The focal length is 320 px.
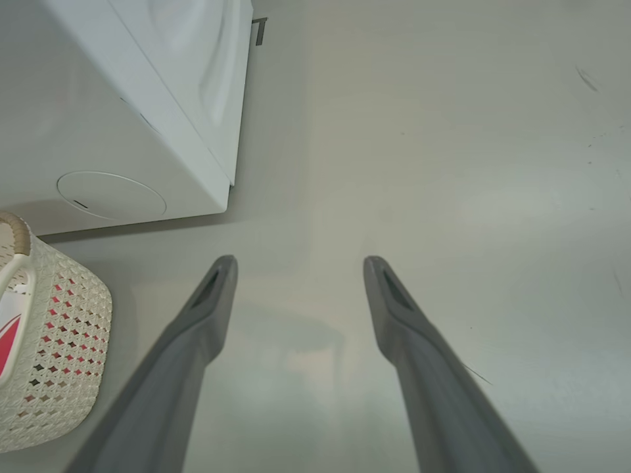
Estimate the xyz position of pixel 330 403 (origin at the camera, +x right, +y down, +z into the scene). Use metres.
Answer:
(0.013, 0.162, 0.300)

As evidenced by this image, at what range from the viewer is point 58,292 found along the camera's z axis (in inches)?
11.68

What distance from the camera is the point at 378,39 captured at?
22.75 inches

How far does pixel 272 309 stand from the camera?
359 millimetres

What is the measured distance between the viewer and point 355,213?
1.330ft

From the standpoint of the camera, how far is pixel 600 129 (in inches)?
16.11

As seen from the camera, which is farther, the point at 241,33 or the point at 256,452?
the point at 241,33

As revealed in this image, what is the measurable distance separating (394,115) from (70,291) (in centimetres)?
46.8

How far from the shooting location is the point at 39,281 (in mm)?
273

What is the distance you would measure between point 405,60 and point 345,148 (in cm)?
19.7

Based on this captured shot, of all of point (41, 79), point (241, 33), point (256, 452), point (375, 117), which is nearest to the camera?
point (41, 79)

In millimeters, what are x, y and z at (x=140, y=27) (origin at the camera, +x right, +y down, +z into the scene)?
(-148, -177, 266)

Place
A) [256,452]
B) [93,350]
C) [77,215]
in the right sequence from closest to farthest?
[256,452] < [93,350] < [77,215]

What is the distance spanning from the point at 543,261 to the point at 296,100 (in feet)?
1.346

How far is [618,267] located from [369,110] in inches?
13.75

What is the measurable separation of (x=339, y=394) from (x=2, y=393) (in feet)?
0.951

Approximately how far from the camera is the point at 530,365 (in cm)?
29.0

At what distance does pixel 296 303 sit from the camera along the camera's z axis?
35.7 cm

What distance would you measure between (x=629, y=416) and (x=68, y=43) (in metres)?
0.504

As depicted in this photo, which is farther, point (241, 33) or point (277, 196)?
point (241, 33)

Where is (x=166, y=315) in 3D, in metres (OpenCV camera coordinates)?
(-0.189, 0.099, 0.377)

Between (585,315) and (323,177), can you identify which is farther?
(323,177)

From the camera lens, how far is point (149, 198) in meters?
0.361
